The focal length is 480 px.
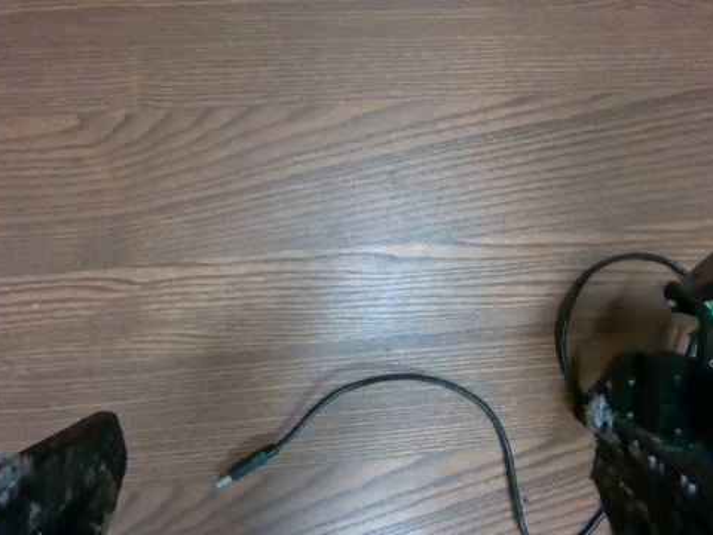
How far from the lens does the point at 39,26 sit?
0.381 metres

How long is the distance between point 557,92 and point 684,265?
7.19 inches

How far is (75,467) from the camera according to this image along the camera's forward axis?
80mm

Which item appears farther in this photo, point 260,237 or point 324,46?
point 324,46

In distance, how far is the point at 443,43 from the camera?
1.344 ft

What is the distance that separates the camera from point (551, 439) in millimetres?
376

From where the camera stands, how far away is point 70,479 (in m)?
0.079

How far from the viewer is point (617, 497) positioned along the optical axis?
0.286ft

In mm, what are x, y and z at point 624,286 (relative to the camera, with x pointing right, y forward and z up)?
(224, 397, -15)

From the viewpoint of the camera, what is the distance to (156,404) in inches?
13.92

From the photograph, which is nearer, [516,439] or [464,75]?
[516,439]

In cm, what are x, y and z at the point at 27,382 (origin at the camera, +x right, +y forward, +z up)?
(-23.7, 34.8, -8.3)

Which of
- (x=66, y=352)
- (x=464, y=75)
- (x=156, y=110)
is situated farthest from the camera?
(x=464, y=75)

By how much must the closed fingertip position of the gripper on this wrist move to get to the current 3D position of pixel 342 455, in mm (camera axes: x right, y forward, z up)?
(-11, 265, -107)

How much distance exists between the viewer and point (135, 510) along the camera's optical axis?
0.343m

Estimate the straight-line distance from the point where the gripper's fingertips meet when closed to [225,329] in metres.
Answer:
0.287

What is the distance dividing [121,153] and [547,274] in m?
0.351

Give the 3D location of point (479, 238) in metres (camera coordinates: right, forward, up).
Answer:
(0.100, 0.391, 0.024)

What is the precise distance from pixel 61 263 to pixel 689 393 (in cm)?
43.3

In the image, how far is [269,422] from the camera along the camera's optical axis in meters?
0.359

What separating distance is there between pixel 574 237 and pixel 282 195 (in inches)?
9.51

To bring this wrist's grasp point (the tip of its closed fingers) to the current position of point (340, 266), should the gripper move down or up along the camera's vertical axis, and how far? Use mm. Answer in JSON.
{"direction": "up", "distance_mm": 35}

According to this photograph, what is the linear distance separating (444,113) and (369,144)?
0.231 ft

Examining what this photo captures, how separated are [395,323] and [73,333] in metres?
0.239

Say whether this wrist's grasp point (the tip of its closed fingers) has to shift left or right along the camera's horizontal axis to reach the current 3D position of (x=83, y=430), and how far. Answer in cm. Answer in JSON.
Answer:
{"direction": "left", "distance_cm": 4.8}

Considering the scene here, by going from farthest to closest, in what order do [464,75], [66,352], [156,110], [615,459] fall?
[464,75] > [156,110] > [66,352] > [615,459]
